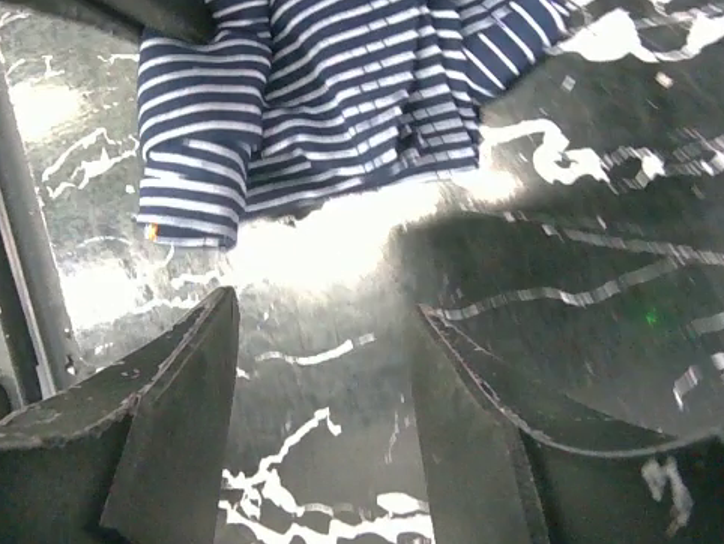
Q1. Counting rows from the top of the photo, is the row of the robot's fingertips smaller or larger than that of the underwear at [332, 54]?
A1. larger

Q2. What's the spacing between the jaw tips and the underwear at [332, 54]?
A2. 99 millimeters

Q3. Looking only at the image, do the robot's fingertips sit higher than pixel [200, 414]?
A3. yes

